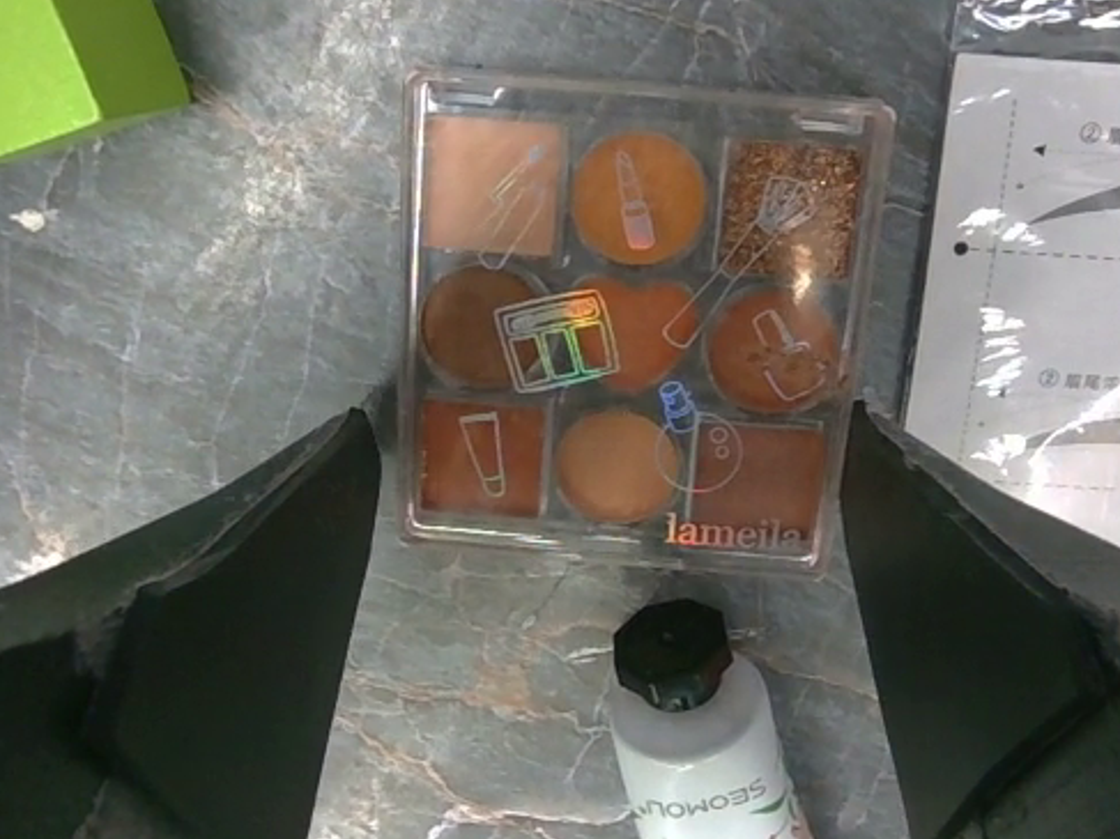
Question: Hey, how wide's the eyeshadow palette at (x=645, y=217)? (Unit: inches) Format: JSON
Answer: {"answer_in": 2.5}

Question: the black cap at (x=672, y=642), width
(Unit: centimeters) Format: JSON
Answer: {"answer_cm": 1.7}

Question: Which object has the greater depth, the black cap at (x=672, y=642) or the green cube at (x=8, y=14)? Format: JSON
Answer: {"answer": "black cap"}

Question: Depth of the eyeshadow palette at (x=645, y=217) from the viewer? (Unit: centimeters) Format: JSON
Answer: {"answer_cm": 14.0}

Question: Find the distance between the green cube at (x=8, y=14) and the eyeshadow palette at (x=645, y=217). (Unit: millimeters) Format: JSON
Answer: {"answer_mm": 82}

